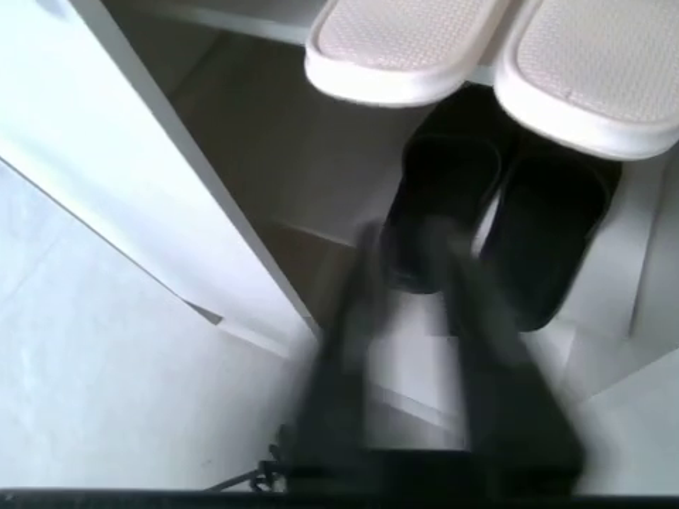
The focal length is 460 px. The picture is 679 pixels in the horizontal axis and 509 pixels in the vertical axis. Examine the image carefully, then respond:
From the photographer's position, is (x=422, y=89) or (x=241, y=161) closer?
(x=422, y=89)

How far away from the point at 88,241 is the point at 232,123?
0.666 m

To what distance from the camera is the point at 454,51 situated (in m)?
0.182

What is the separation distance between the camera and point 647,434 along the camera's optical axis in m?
0.251

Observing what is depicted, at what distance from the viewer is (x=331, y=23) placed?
19.6 cm

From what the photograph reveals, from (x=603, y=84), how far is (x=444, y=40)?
64 mm

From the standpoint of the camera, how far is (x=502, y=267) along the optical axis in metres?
0.399

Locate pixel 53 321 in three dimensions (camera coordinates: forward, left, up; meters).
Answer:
(0.970, 0.572, -0.135)

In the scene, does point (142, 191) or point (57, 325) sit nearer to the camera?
point (142, 191)

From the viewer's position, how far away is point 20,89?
281 mm

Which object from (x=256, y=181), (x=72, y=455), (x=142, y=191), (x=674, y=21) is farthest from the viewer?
(x=72, y=455)

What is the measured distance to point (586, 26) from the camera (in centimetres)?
17.1

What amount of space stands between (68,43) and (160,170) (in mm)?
93

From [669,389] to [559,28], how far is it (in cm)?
18.0

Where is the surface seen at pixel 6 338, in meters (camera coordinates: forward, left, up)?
(0.977, 0.666, -0.169)

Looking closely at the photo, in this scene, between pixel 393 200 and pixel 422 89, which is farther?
pixel 393 200

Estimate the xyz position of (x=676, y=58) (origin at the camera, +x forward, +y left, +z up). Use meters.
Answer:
(0.162, -0.126, 0.074)

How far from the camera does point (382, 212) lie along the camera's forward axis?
1.473 ft

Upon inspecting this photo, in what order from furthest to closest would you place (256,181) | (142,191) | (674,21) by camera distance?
(256,181) > (142,191) > (674,21)

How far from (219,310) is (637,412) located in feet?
1.713

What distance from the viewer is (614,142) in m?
0.156

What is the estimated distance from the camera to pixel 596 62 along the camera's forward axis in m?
0.162

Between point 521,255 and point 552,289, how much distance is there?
0.129 ft
